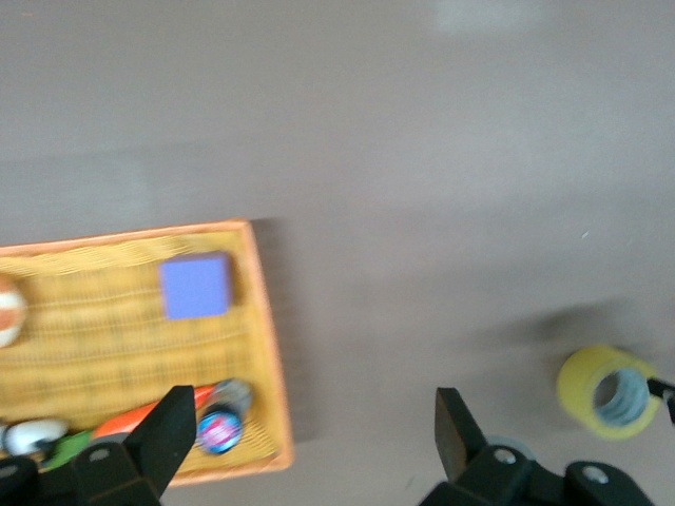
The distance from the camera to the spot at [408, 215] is 50.9 cm.
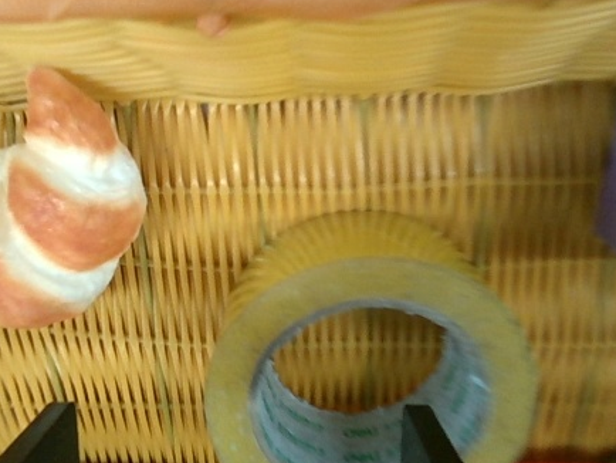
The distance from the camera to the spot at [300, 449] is 21.6 cm.
